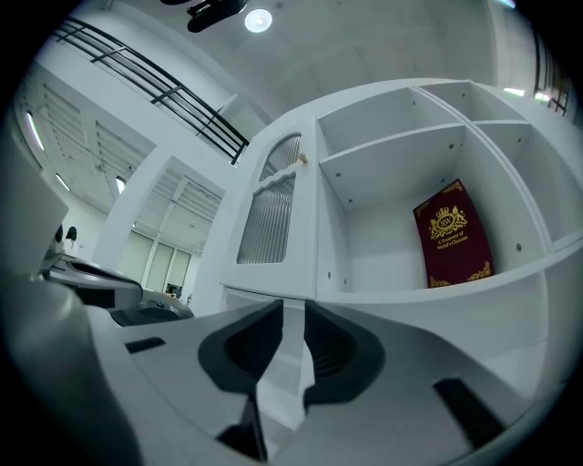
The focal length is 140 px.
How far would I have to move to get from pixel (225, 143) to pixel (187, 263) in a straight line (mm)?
About 5957 millimeters apart.
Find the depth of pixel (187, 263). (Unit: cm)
543.0 centimeters from the camera.
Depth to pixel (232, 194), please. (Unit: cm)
Approximately 145.9 centimeters.
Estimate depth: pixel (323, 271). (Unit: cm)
It's about 25.3 centimeters away.
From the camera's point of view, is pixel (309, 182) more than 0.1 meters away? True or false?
true
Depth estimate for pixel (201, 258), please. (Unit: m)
Around 1.301 meters.
